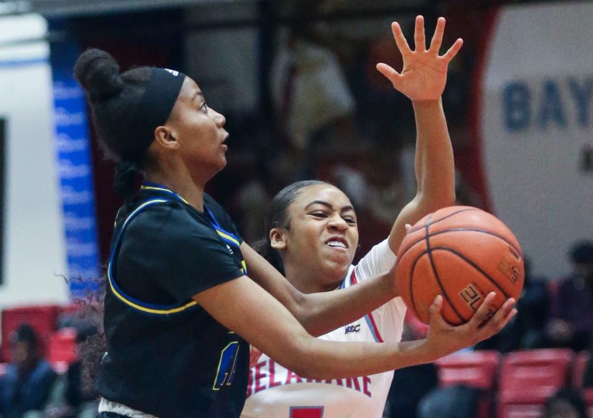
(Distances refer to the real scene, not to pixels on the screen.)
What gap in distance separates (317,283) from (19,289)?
48.7ft

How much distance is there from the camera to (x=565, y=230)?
18.9 meters

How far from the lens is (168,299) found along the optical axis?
5.10 m

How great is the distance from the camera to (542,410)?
12242mm

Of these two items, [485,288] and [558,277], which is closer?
[485,288]

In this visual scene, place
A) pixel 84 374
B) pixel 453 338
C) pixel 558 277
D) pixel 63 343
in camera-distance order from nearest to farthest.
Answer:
pixel 453 338
pixel 84 374
pixel 63 343
pixel 558 277

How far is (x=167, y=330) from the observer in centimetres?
510

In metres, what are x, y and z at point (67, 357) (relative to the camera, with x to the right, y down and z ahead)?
(-1.72, 1.12, 15.52)

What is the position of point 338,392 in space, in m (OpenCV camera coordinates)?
(0.13, 0.58, 6.56)

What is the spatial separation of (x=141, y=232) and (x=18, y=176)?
1643 cm

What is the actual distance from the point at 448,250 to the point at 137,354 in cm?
81

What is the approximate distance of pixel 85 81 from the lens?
5.33 meters

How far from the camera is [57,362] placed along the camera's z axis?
15.7 metres

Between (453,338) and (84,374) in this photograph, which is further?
(84,374)

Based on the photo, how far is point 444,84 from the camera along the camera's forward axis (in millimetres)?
5879

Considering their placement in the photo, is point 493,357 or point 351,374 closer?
point 351,374

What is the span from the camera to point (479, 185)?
1939cm

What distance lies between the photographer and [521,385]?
41.7 feet

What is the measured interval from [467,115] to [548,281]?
2435 mm

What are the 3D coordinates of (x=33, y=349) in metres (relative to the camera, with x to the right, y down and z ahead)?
(-1.92, 1.03, 15.10)

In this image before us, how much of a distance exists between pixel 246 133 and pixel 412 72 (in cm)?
1611

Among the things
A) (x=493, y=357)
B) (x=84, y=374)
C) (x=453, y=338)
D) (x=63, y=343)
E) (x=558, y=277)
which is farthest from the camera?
(x=558, y=277)

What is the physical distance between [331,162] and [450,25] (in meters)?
2.01
